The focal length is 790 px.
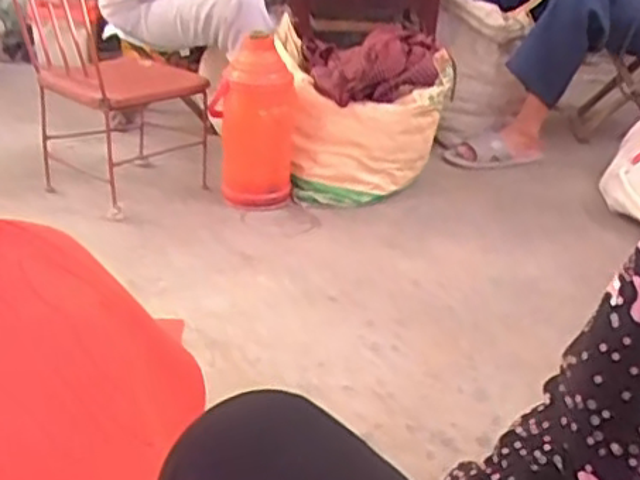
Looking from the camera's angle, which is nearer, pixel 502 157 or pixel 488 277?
pixel 488 277

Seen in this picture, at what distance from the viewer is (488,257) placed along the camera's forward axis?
5.240 feet

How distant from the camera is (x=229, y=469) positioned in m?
0.433

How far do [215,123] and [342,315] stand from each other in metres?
0.879

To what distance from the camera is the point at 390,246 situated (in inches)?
63.67

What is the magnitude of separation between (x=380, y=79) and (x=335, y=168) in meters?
0.225

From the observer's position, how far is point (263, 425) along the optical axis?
0.445 m

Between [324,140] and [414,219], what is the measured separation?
26.1cm

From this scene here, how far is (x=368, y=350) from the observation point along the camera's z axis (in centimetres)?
122.3

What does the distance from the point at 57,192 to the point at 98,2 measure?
21.10 inches

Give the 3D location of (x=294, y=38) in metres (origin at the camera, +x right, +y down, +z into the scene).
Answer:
(-0.057, -0.452, 1.767)

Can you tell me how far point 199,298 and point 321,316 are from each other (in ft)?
0.687

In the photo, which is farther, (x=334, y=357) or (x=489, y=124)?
(x=489, y=124)

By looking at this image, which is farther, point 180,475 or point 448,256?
point 448,256

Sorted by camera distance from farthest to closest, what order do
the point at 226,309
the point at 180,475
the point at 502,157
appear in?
1. the point at 502,157
2. the point at 226,309
3. the point at 180,475

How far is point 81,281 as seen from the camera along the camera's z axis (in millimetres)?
860

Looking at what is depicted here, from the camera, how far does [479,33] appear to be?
1.896 metres

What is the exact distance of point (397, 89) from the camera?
1629 mm

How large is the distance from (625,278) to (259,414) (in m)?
0.221

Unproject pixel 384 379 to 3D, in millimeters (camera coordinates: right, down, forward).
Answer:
(95, 205, 1162)

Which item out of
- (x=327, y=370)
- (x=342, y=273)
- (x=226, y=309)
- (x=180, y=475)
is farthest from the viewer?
(x=342, y=273)

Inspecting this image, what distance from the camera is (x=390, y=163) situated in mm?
1715

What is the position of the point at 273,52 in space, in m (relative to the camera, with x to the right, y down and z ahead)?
(-0.094, -0.379, 1.590)
